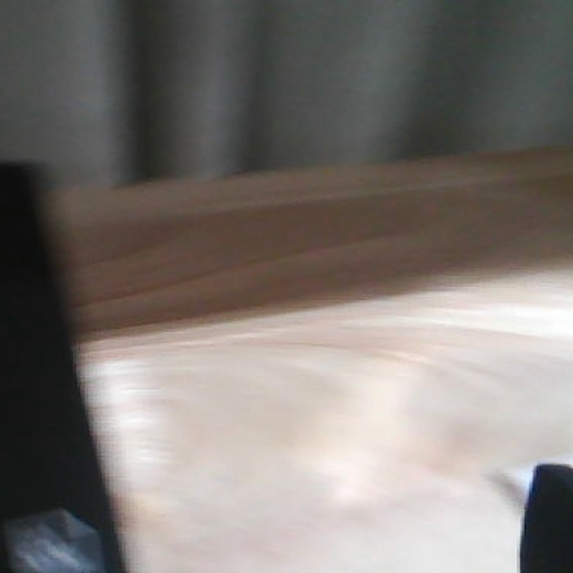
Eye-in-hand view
The gap from the gripper tips to the stapler at (x=2, y=423) is around 8.2 cm.
